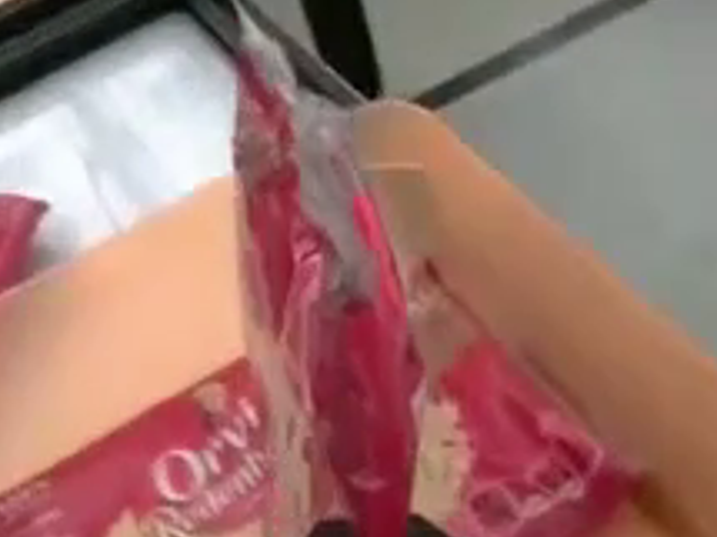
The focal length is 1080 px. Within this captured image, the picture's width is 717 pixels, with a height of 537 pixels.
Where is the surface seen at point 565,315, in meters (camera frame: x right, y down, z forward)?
(0.047, 0.011, 0.255)

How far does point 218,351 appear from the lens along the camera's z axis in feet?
1.008

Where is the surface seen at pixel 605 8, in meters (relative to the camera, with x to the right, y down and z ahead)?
(0.435, -0.461, 2.039)

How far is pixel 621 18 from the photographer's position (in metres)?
2.000

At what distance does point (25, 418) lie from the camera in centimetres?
28.8

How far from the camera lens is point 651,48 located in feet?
6.260

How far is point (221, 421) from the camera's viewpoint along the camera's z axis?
0.293 metres

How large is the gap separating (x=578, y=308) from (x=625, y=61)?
1743 millimetres

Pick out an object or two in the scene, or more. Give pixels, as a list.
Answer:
- bag (315, 341)

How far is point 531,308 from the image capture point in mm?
269

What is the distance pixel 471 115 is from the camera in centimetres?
190.8

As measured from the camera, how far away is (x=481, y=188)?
0.275m
